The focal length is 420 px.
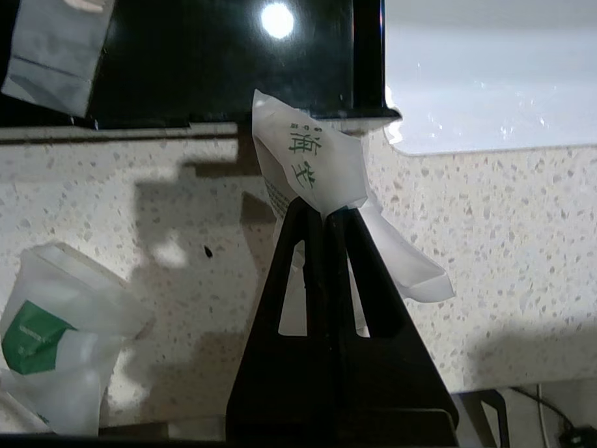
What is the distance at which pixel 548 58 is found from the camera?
0.763 ft

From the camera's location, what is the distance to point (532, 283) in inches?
9.16

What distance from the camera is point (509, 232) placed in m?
0.231

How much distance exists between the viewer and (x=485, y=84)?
230 mm

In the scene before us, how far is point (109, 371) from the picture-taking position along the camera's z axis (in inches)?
8.03

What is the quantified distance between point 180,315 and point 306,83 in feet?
0.440

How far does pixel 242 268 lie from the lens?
0.219 metres

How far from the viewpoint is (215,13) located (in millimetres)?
204

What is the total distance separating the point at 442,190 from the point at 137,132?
6.35 inches

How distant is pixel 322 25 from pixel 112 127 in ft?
0.368

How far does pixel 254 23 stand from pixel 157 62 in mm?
51

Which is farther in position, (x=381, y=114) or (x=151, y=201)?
(x=151, y=201)

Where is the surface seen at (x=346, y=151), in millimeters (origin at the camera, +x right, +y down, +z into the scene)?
(13, -20, 117)

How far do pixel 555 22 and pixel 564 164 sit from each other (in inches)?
3.03

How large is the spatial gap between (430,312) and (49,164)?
211mm

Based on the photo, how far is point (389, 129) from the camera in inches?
8.88

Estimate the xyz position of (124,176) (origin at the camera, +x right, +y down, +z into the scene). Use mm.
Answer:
(-89, -24, 213)

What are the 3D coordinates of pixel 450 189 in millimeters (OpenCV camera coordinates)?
(81, -19, 228)

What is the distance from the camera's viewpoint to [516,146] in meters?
0.231

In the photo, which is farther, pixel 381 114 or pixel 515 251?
pixel 515 251

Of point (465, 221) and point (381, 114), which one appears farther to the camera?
point (465, 221)
